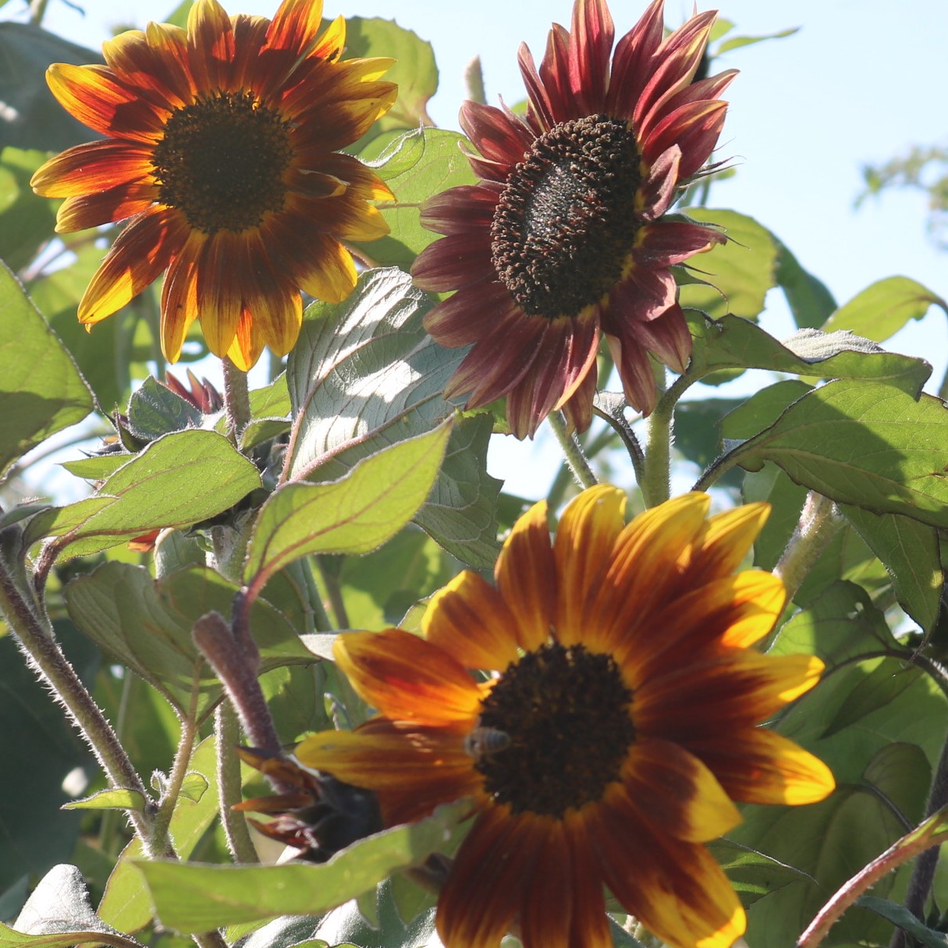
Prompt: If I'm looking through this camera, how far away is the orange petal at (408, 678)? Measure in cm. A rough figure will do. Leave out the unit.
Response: 54

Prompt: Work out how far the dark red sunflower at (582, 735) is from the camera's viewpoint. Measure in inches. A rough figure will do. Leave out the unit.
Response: 22

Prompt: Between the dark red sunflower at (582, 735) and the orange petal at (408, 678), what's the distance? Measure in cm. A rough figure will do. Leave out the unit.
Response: 5

